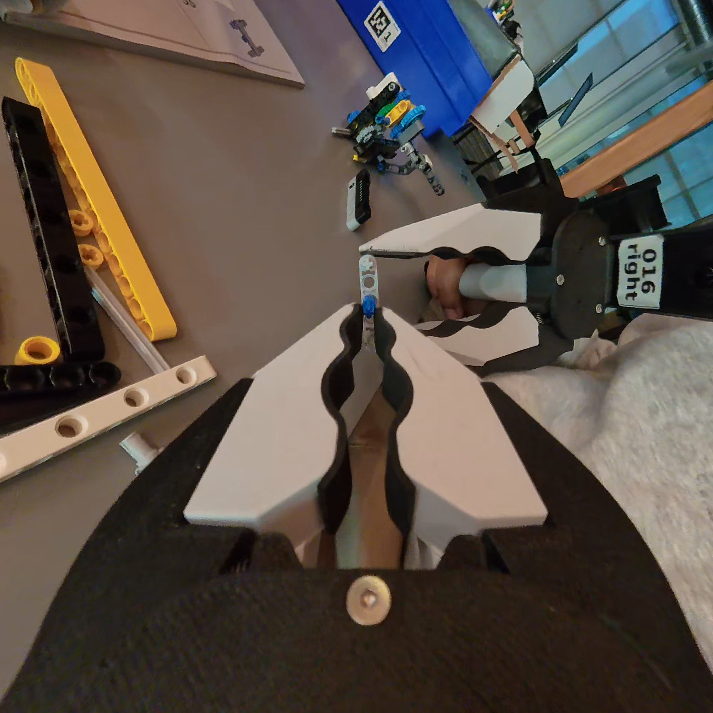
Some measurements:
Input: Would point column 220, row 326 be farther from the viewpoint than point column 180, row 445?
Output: Yes
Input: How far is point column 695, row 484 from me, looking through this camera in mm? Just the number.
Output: 172
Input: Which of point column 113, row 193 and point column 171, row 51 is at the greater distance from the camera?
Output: point column 171, row 51
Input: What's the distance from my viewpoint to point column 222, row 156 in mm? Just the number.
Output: 187
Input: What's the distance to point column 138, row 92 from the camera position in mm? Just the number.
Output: 164
